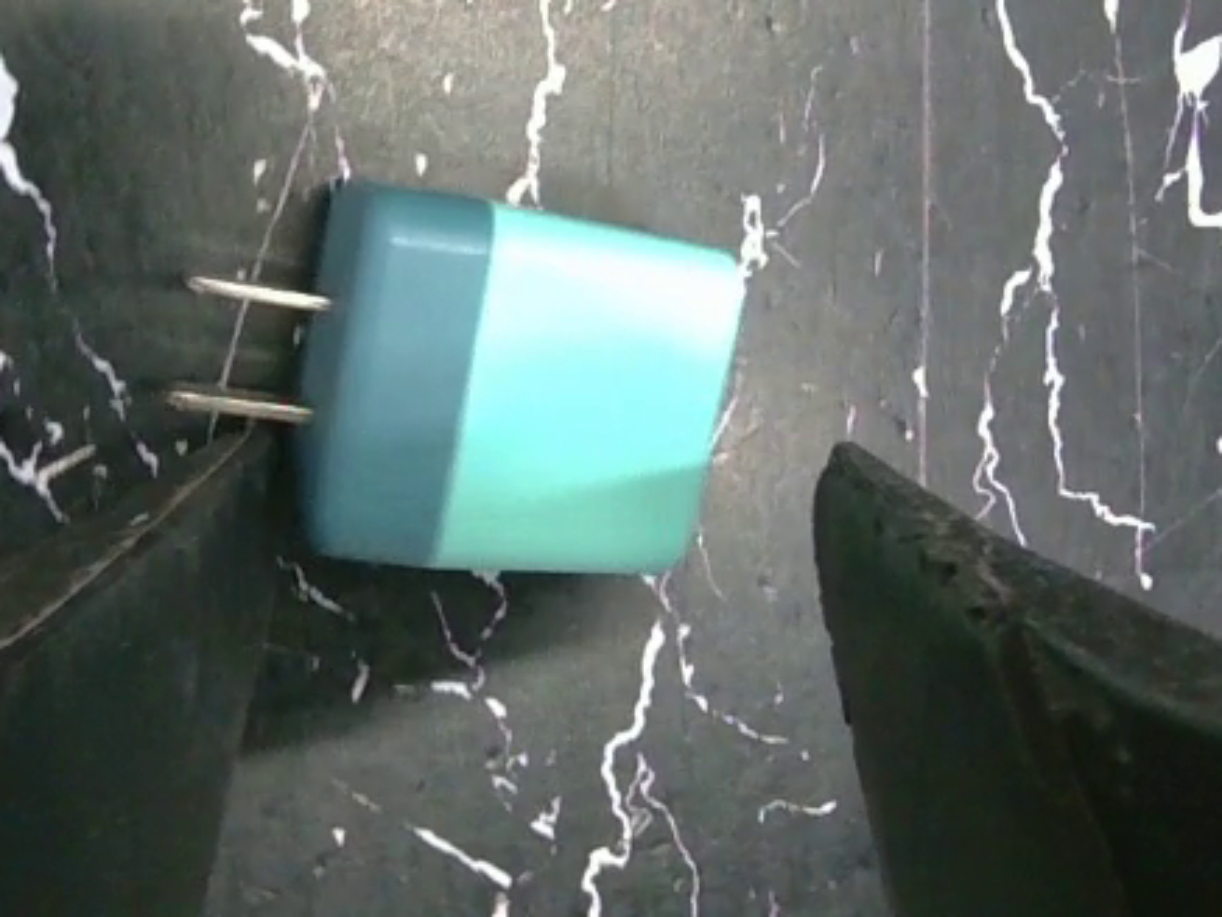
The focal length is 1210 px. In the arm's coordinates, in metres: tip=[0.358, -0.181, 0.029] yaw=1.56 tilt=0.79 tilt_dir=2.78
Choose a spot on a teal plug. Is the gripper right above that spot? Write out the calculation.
Teal plug: pixel (515, 356)
Going straight down, the gripper lands at: (537, 454)
Gap right in the picture ≈ -0.007 m
Gap up in the picture ≈ 0.015 m
Picture right, in the arm's axes = (cos(yaw), sin(yaw)) = (cos(1.56), sin(1.56)) = (0.011, 1.000)
Picture up, in the arm's axes = (-sin(yaw), cos(yaw)) = (-1.000, 0.011)
Move = gap right × picture right + gap up × picture up = -0.007 × (0.011, 1.000) + 0.015 × (-1.000, 0.011) = (-0.015, -0.007) m
Target = tip + move = (0.358, -0.181) + (-0.015, -0.007) = (0.343, -0.188) m
Length of the move = √((-0.015)² + (-0.007)²) = 0.017 m
Lined up (within 0.02 m)? 0.017 < 0.02, so yes
